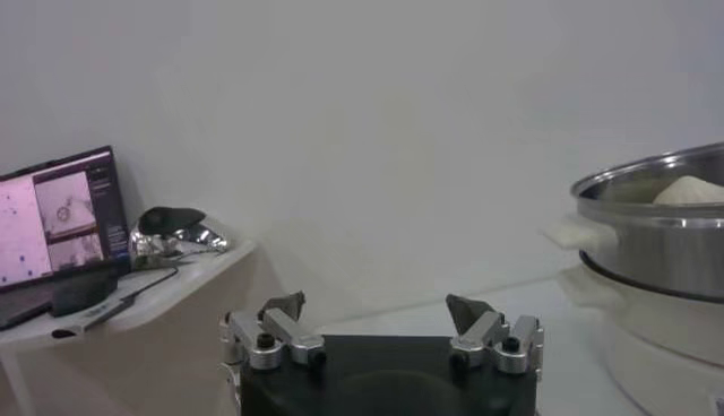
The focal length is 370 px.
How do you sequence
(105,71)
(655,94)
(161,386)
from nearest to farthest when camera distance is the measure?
(655,94) < (105,71) < (161,386)

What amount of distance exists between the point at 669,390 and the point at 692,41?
0.566 m

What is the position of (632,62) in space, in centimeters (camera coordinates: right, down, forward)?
(43.5, -24.3, 59.3)

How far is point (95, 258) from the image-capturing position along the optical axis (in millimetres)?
690

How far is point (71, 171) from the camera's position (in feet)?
2.270

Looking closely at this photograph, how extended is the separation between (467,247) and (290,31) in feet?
1.592

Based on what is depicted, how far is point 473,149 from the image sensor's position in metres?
0.635

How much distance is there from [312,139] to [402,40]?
0.224 m

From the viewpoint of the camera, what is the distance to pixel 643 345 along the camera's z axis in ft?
1.071

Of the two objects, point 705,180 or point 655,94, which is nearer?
point 705,180

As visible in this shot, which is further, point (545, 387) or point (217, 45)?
point (217, 45)

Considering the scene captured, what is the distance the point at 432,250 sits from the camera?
67.0cm

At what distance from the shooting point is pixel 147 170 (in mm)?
703

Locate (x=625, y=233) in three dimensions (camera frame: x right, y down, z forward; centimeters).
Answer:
(21.9, 1.6, 30.8)

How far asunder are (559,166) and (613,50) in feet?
0.651

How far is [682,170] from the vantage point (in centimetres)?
43.5

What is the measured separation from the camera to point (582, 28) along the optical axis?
591 mm

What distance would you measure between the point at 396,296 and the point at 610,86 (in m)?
0.503

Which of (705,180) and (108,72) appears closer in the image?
(705,180)

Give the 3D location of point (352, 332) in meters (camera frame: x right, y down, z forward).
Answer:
(-0.017, 0.209, 0.656)

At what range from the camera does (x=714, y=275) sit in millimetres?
260

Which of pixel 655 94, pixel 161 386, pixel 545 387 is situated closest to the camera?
pixel 545 387

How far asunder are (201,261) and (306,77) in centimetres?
35.5
